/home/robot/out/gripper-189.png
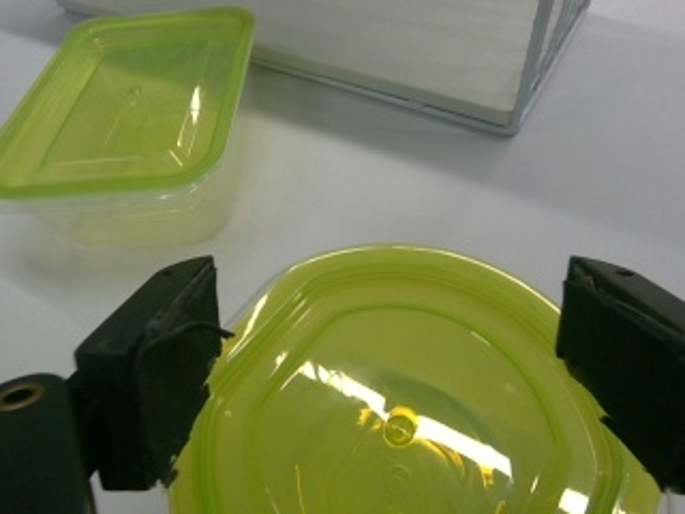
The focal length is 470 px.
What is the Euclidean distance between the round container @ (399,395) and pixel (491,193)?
12.5 cm
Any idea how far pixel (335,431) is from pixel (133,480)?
8.4 cm
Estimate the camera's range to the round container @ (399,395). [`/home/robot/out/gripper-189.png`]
15.2 cm
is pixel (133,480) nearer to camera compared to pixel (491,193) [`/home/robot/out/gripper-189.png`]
yes
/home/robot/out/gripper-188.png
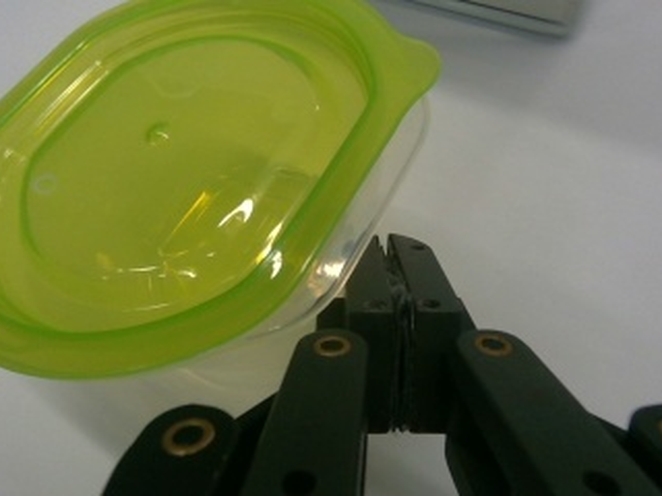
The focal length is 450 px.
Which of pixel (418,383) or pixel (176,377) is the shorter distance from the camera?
pixel (418,383)
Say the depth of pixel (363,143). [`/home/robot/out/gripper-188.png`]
15.9 cm
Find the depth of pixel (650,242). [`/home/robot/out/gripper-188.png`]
13.1 cm
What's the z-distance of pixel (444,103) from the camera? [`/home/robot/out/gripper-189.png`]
26.2 cm
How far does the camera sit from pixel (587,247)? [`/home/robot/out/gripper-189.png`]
20.9 cm
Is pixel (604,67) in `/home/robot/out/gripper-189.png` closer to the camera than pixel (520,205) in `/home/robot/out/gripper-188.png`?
no
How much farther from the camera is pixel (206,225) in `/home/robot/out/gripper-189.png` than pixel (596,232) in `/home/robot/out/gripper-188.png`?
10.3 cm
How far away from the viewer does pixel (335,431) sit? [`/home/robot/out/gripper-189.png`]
14.5 cm
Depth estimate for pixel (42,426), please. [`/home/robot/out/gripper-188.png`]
14.1 cm
